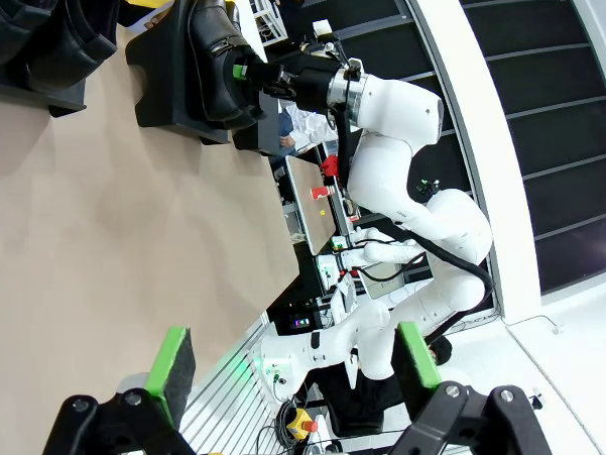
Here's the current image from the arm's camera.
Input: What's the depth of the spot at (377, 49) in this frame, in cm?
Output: It's about 431.9 centimetres away.
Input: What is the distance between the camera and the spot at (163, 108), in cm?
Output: 51.1 centimetres, roughly.
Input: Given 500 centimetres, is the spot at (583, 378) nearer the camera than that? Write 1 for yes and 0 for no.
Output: 1
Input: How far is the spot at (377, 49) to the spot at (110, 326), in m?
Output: Straight line: 4.788 metres.
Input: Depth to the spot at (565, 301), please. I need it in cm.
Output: Roughly 382.7 centimetres from the viewpoint.
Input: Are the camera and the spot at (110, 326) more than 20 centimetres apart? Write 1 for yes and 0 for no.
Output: 1
